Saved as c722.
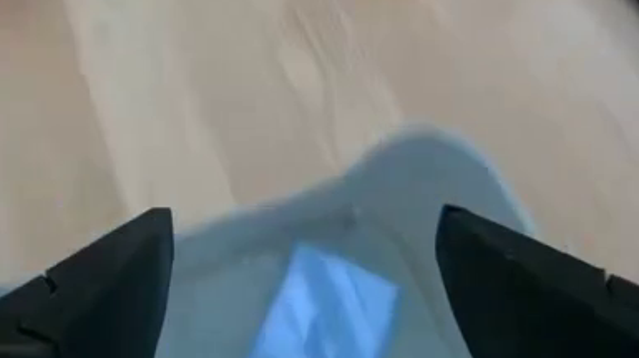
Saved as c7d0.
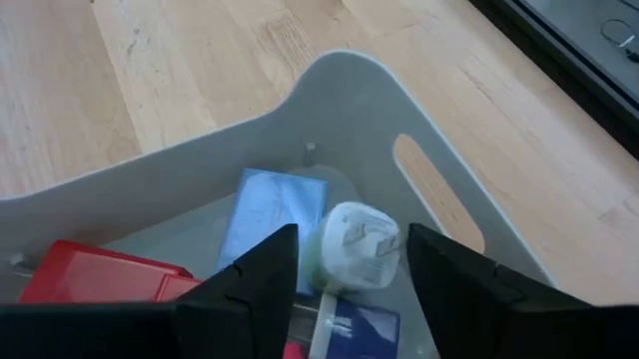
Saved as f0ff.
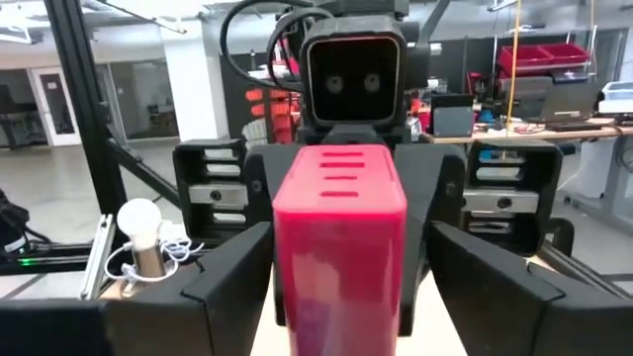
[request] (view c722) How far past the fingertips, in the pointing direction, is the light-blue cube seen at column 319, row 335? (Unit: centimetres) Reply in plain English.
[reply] For the fingertips to be even with the light-blue cube seen at column 319, row 335, the arm must advance 5.6 centimeters.
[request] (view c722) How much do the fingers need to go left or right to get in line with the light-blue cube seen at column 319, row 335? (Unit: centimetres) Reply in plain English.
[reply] Compared with the fingertips, the light-blue cube seen at column 319, row 335 sits off to the side by 1.3 centimeters right.
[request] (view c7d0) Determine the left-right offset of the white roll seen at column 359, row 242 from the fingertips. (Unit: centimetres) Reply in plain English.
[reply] The arm's lateral step to align the jaws with the white roll seen at column 359, row 242 is 0.3 centimeters right.
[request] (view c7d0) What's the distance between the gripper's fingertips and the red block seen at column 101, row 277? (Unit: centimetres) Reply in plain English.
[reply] From the end effector fingertips to the red block seen at column 101, row 277 it is 10.7 centimeters.
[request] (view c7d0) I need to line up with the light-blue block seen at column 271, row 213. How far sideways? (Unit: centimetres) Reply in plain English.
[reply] Laterally, the light-blue block seen at column 271, row 213 lies away from the gripper tips by 3.4 centimeters left.
